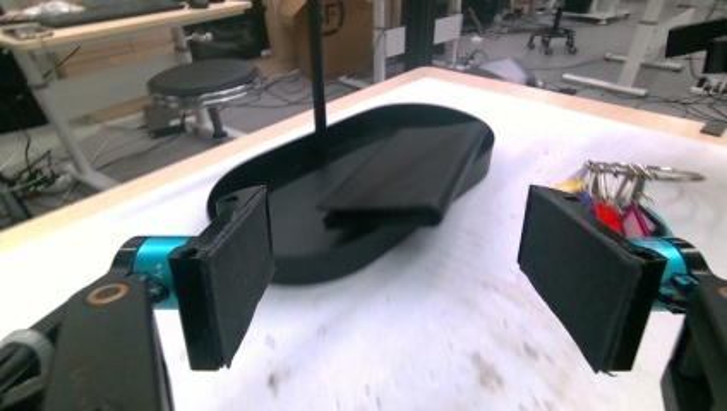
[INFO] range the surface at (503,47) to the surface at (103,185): 3.07 m
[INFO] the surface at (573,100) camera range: 0.56 m
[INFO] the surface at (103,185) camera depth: 1.48 m
